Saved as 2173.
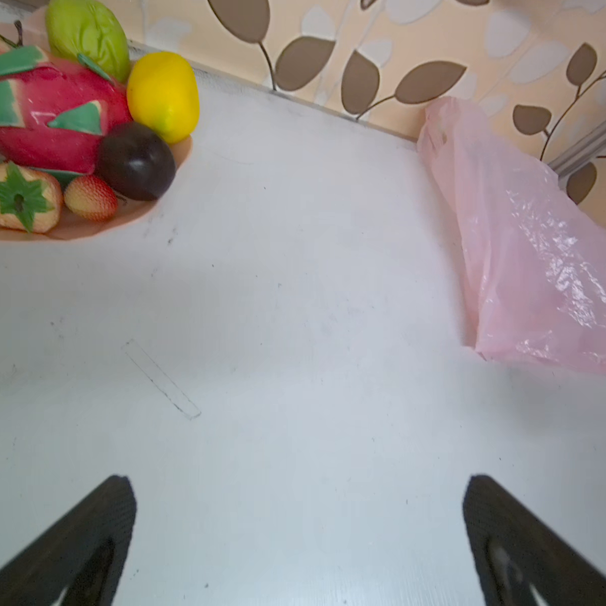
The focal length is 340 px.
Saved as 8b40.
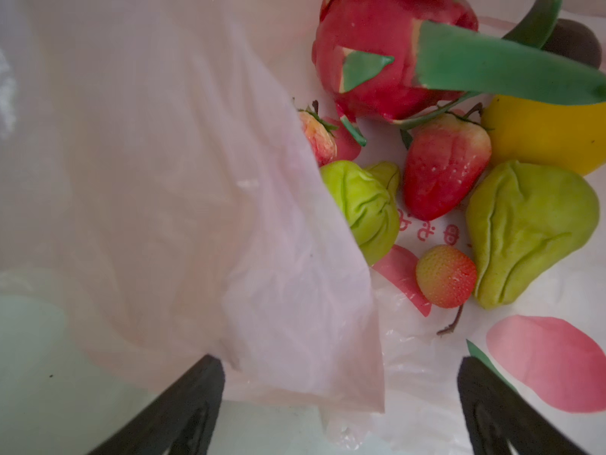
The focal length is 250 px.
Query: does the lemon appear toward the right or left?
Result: right
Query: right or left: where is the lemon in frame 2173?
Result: left
